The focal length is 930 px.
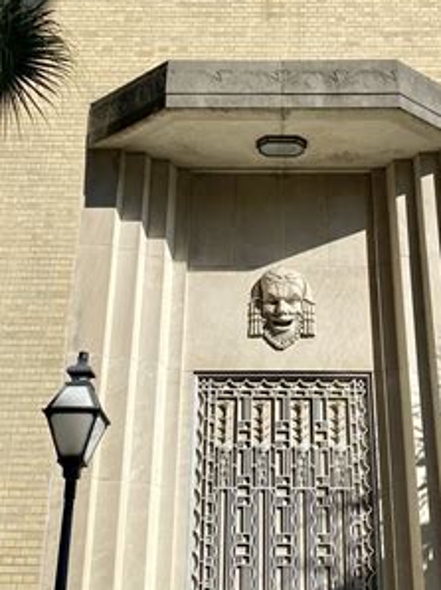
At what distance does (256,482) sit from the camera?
9388 mm

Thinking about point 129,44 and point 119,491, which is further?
point 129,44

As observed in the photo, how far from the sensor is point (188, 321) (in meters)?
10.1

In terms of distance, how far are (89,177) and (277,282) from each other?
92.1 inches

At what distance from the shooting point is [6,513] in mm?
8866

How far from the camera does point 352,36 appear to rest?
35.1ft

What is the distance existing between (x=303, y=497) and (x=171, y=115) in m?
4.02

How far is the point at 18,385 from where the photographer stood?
30.6 ft

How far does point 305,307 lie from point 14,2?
4.26m

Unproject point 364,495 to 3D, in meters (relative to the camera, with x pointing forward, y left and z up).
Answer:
(9.32, -1.42, -1.94)

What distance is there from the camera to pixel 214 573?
361 inches

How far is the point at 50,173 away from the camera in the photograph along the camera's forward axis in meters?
10.2

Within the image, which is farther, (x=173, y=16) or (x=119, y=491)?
(x=173, y=16)

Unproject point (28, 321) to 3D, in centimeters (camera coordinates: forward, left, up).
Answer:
(956, 192, -25)

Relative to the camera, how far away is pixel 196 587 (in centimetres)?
916

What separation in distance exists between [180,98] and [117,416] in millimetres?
3211

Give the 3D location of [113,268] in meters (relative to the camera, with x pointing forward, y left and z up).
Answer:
(9.74, 1.10, 0.29)

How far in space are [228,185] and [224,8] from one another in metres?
2.22

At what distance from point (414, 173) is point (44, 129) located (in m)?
4.16

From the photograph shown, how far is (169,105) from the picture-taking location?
30.7 feet
